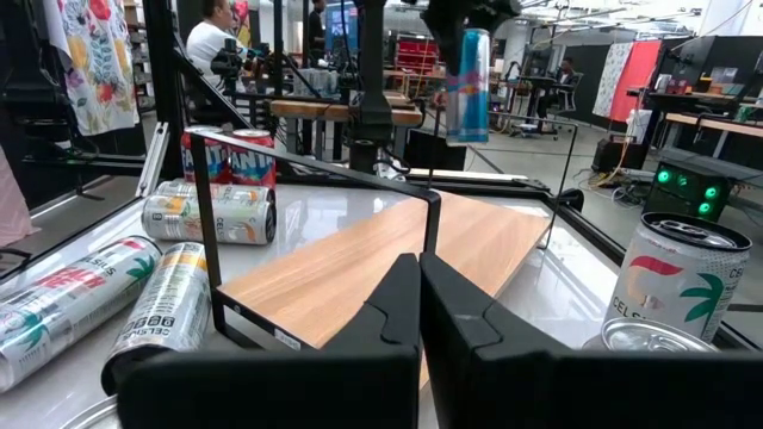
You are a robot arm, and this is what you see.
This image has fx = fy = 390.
Trimming the picture from its right side, which would disappear sooner: the slim can located at (165, 327) or the silver can located at (628, 334)? the silver can
If you're looking at the slim can located at (165, 327) in the image and want to look at the silver can located at (628, 334) next, which way do you shift your gaze, right or left? right
